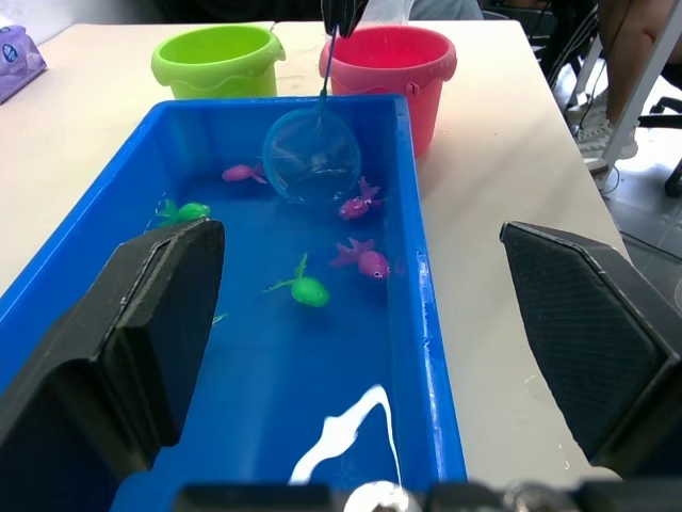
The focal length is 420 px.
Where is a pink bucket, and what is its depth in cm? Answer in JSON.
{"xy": [387, 50], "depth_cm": 38.3}
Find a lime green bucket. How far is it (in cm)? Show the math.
Location: (211, 68)
Edge pixels: (151, 63), (276, 60)
Apparent size = √((276 - 151)² + (63 - 60)²) = 125 px
Real size ≈ 10.4 cm
Distance from the camera = focal length × real size / apparent size = 420 × 10.4 / 125 = 34.9 cm
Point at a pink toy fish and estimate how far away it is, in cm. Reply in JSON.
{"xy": [373, 264], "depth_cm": 25.8}
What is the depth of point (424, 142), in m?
0.361
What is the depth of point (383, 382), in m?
0.208
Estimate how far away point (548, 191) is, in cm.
33.9
